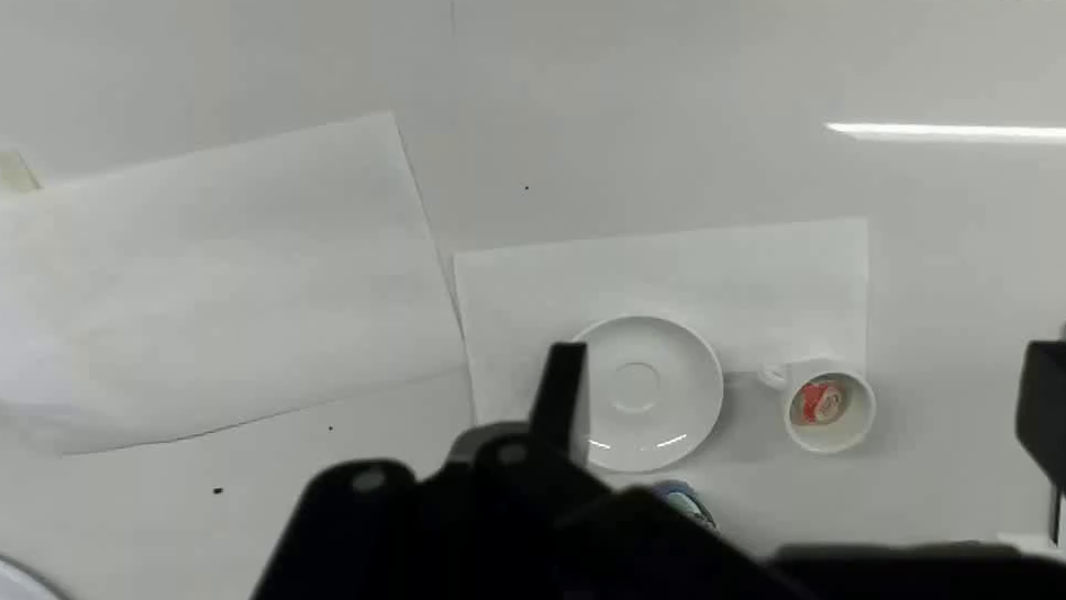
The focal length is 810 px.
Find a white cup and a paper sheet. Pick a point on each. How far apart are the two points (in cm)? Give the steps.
White cup: pixel (824, 390), depth: about 55.5 cm
Paper sheet: pixel (199, 291), depth: about 52.3 cm
Difference across the image: about 41.7 cm
Depth difference = 55.5 - 52.3 = 3.2 cm
Distance = sqrt(difference across the image^2 + depth difference^2) = sqrt(41.7^2 + 3.2^2) = 41.8 cm
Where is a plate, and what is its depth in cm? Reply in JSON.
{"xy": [654, 366], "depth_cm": 56.4}
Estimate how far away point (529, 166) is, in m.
0.519
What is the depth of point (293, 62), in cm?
48.9
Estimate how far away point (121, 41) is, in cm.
47.7
